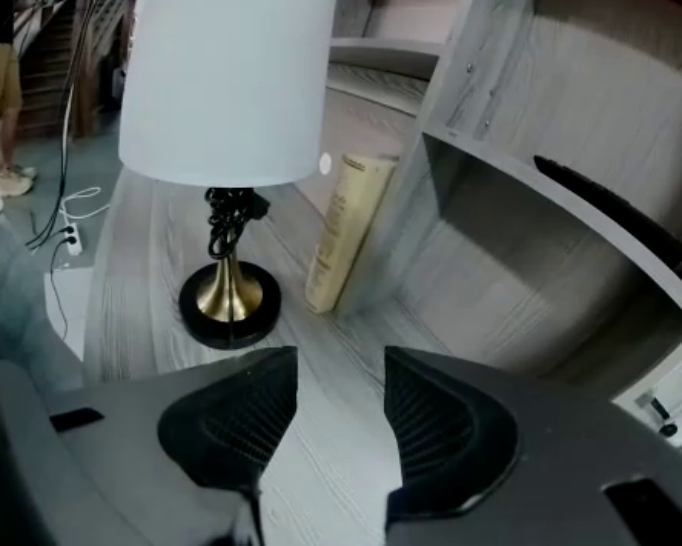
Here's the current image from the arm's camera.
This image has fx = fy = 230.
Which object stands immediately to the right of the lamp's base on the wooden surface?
A cream book-like object
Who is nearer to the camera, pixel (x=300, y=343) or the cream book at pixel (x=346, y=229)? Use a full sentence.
In the comparison between pixel (x=300, y=343) and the cream book at pixel (x=346, y=229), the closer to the camera is the cream book at pixel (x=346, y=229).
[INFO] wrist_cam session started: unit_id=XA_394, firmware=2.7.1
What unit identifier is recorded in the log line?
XA_394
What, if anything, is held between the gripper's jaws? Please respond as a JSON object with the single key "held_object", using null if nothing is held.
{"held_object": null}
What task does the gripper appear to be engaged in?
Approaching items on a shelf unit
